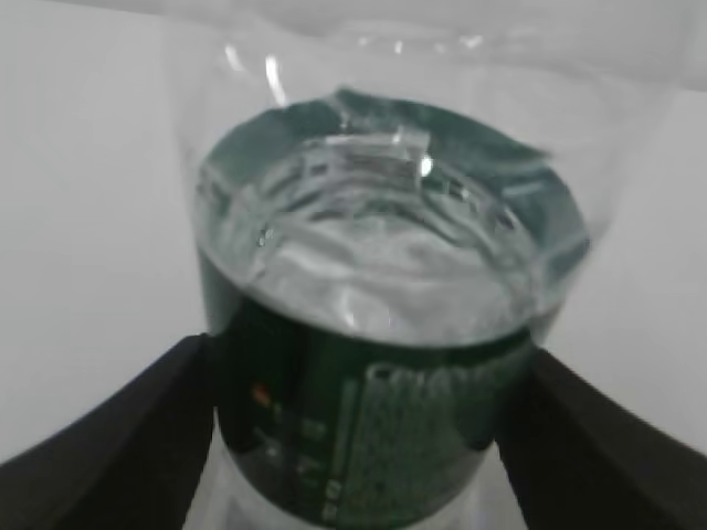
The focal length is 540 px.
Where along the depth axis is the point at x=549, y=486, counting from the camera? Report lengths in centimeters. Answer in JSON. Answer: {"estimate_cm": 9.5}
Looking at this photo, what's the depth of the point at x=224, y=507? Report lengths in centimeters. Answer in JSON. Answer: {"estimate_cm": 11.9}
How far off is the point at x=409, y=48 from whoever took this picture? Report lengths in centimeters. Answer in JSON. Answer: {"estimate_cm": 33.4}
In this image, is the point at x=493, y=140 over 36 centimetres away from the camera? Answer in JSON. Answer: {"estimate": false}
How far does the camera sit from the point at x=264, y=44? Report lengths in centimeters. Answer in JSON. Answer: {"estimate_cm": 31.6}
